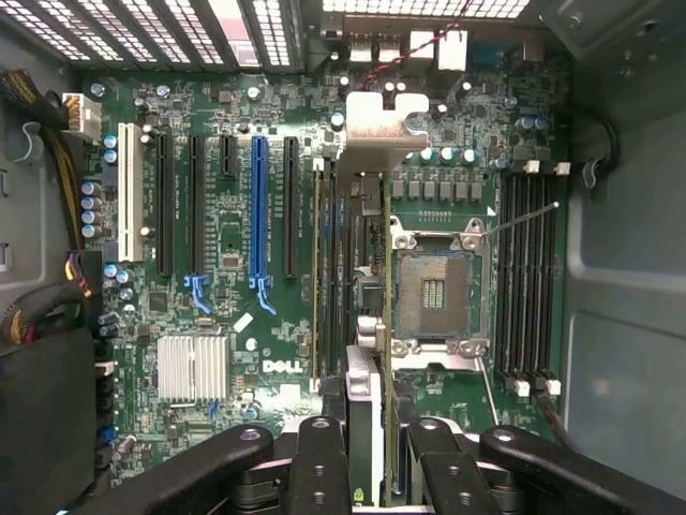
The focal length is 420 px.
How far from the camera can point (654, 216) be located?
0.21 m

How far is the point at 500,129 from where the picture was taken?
0.923 ft

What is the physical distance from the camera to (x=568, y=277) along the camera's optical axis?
0.935 ft

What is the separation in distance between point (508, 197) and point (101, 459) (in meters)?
0.32

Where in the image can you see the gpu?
[377, 133]

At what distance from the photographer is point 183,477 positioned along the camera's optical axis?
0.08m

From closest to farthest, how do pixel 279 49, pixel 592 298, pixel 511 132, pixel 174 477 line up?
pixel 174 477 < pixel 279 49 < pixel 592 298 < pixel 511 132

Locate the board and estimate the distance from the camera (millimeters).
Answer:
(241,295), 279 millimeters

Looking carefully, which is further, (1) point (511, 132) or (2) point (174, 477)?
(1) point (511, 132)

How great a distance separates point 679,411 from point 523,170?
0.15 meters

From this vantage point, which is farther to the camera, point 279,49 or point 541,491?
point 279,49

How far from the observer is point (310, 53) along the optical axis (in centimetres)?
26.8

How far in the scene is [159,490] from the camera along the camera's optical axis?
78 mm

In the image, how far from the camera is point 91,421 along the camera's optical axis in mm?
252

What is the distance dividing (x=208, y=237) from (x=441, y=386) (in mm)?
186

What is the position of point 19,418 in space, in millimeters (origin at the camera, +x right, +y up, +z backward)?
(-150, -73, -194)

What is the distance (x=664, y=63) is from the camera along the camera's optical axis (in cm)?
20.6

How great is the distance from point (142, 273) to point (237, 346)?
3.10 inches

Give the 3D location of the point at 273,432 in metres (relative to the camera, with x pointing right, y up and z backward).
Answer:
(-0.045, -0.114, -0.281)
